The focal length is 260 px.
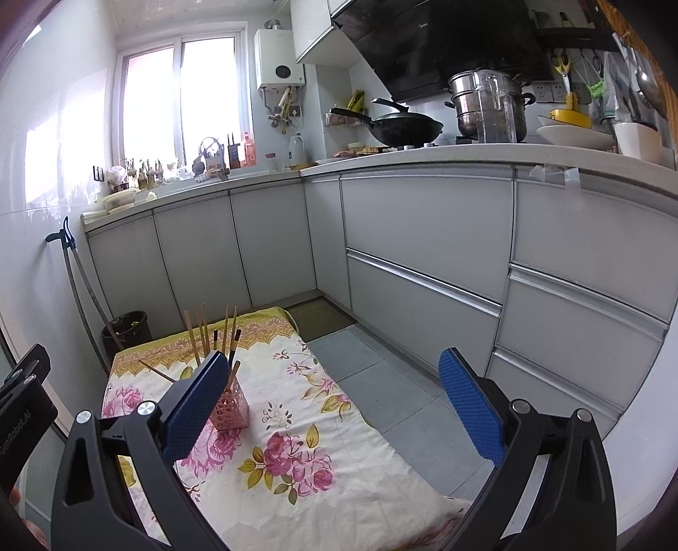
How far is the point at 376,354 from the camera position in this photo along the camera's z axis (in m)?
1.08

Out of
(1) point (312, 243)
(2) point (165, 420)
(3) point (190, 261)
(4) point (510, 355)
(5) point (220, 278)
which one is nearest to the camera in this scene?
(2) point (165, 420)

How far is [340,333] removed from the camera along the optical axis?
1253 mm

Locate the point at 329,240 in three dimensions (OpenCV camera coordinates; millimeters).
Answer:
(-24, -194, 1267)

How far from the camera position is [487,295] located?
0.57 metres

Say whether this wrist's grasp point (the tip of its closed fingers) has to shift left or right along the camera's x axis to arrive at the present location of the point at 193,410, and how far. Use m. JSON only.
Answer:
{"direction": "left", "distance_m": 0.052}

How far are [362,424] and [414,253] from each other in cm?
53.4

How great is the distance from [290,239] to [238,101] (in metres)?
1.25

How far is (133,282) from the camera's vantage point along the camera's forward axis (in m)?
1.03

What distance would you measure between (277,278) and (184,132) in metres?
1.33

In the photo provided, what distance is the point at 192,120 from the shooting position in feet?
4.79

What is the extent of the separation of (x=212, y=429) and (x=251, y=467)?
0.422 feet

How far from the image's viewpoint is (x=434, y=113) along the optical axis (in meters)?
1.06

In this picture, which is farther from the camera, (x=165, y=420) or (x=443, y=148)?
(x=443, y=148)

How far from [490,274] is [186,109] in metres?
2.12

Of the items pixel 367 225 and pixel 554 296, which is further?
pixel 367 225

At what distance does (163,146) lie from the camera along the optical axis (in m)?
1.42

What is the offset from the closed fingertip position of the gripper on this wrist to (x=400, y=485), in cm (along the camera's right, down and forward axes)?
(9.6, 26.4, 15.7)

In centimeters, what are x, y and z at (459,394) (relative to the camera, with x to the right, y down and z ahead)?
(5.1, 4.6, 8.9)

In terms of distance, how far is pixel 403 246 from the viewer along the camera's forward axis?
0.81 metres

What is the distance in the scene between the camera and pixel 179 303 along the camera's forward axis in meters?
1.19

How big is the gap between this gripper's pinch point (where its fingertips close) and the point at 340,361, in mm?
979

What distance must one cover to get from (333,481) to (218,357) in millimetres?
347

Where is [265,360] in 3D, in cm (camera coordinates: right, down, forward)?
(-17.2, 20.1, 62.3)

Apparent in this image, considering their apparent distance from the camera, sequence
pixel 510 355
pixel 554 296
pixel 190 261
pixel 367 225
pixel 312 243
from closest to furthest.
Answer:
1. pixel 554 296
2. pixel 510 355
3. pixel 367 225
4. pixel 190 261
5. pixel 312 243

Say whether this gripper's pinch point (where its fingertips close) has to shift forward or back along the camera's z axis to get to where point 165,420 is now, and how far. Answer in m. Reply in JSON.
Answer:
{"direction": "back", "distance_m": 0.068}
